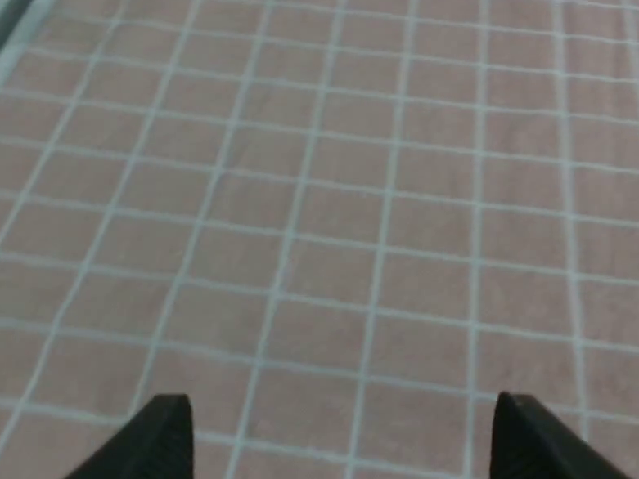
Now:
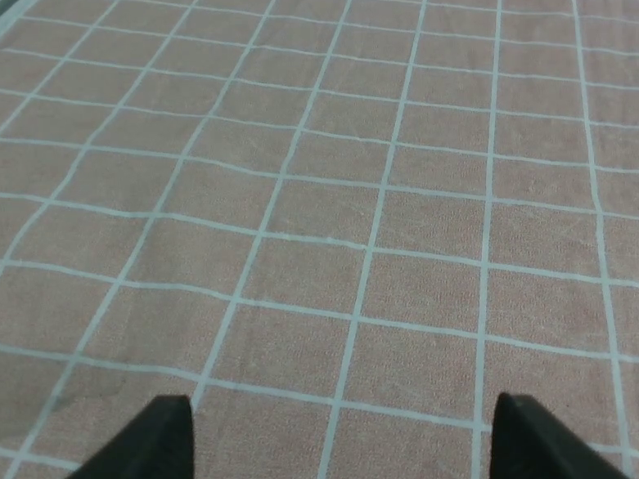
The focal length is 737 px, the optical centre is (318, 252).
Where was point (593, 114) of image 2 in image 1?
[575, 264]
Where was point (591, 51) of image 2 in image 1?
[576, 166]
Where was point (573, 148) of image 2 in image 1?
[553, 317]
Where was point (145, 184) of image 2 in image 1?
[108, 388]
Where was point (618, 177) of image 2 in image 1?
[598, 360]
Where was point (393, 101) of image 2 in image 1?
[367, 252]
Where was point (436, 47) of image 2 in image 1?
[413, 167]
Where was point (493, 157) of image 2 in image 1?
[470, 333]
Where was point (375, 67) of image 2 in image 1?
[348, 200]
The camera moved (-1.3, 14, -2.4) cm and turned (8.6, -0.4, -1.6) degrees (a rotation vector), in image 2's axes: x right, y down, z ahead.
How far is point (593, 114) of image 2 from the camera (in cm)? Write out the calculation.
In image 1: (575, 264)
Lens distortion: small
Corrected for the turn = (575, 264) rotated by (-8.6, 0.4, 1.6) degrees = (583, 383)
Disparity in y = 383 - 114 = 269 px
Pixels from centre = 383 - 252 = 131 px
Depth = (focal length * move down - pixels from centre * move ahead) / disparity = (737 * 14 - 131 * (-2.4)) / 269 = (10318 - (-314.4)) / 269 = 10632.4 / 269 = 39.5 cm
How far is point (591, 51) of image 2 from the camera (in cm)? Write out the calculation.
In image 1: (576, 166)
Lens distortion: small
Corrected for the turn = (576, 166) rotated by (-8.6, 0.4, 1.6) degrees = (581, 284)
Disparity in y = 284 - 51 = 233 px
Pixels from centre = 284 - 252 = 32 px
Depth = (focal length * move down - pixels from centre * move ahead) / disparity = (737 * 14 - 32 * (-2.4)) / 233 = (10318 - (-76.8)) / 233 = 10394.8 / 233 = 44.6 cm
